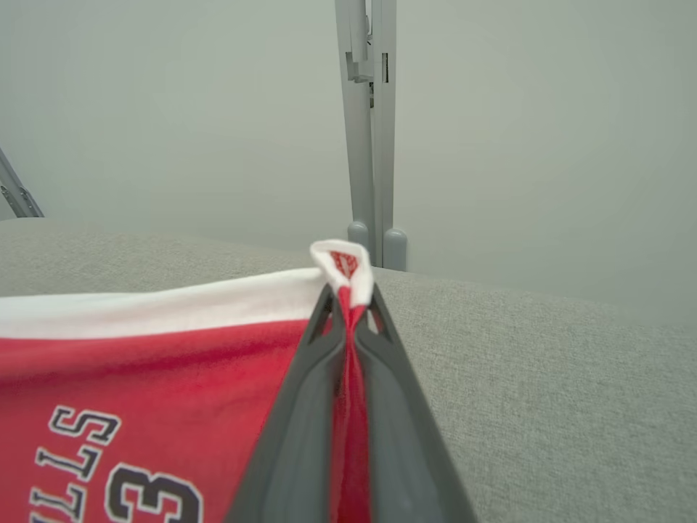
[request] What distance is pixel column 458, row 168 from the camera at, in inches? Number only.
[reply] 19.9
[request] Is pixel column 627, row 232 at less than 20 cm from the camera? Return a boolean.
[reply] False
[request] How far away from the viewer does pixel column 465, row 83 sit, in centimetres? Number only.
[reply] 44.1
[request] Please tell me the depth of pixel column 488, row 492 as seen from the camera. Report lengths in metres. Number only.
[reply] 0.168
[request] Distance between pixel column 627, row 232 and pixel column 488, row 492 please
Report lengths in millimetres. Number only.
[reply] 449
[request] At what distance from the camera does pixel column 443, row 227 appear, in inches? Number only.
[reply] 22.3
